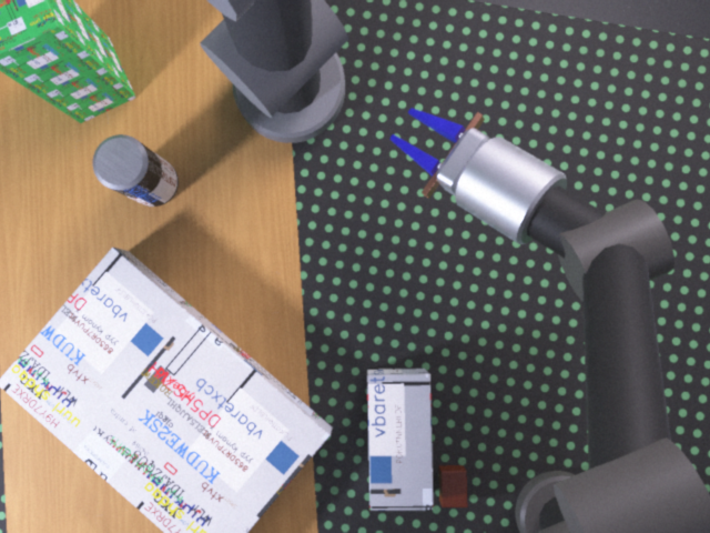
distance camera the block located at (453, 486) Answer: approx. 853 mm
Determine the distance from the block located at (453, 486) to the can located at (134, 171). Answer: approx. 449 mm
If I'm looking through this camera, how far away is pixel (229, 227)? Answer: approx. 903 mm
What distance is the can located at (134, 171) from the camera at? Answer: approx. 772 mm
Find the distance between the box located at (399, 440) and pixel (229, 227). Answer: approx. 295 mm
Which one is more distant from the lens: pixel (485, 195) or pixel (109, 400)? Answer: pixel (109, 400)
